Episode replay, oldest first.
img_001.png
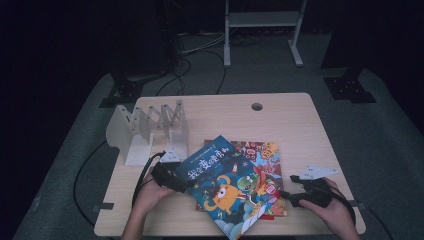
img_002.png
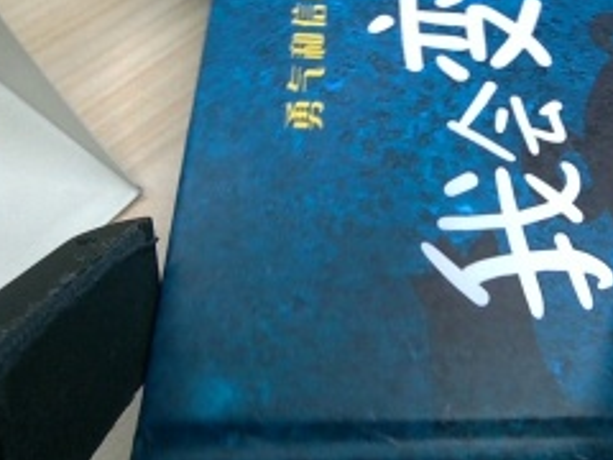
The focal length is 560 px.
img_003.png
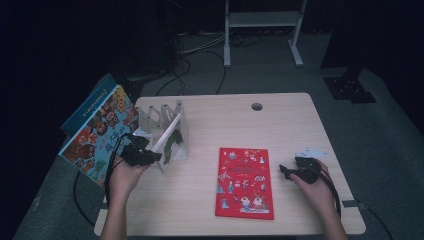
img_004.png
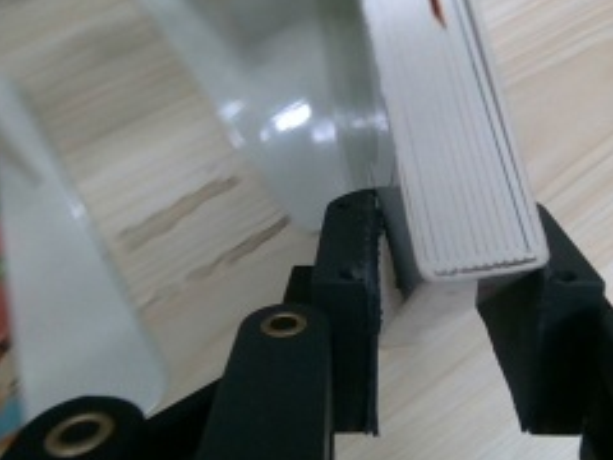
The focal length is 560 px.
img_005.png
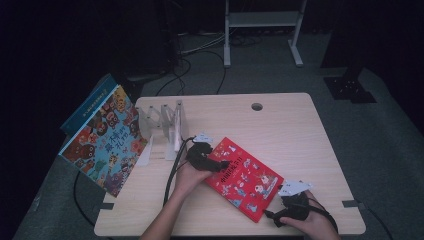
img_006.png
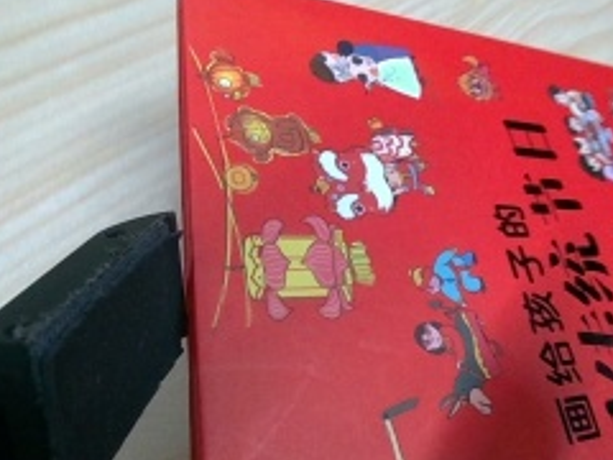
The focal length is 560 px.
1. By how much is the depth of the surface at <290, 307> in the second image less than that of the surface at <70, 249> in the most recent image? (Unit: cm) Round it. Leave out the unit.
7
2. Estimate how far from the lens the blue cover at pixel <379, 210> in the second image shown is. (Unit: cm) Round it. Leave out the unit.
9
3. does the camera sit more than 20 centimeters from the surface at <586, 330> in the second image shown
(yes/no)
no
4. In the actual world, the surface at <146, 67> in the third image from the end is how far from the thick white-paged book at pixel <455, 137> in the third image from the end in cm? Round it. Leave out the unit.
17
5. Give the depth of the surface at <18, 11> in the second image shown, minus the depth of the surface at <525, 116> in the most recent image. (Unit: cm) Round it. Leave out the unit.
3
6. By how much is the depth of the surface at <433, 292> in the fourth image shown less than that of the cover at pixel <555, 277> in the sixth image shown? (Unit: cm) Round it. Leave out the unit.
4
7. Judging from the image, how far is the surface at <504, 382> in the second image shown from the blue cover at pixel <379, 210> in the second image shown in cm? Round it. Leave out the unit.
3
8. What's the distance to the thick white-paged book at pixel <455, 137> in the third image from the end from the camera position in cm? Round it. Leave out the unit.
8
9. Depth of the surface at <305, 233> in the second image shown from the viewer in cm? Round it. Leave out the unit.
9
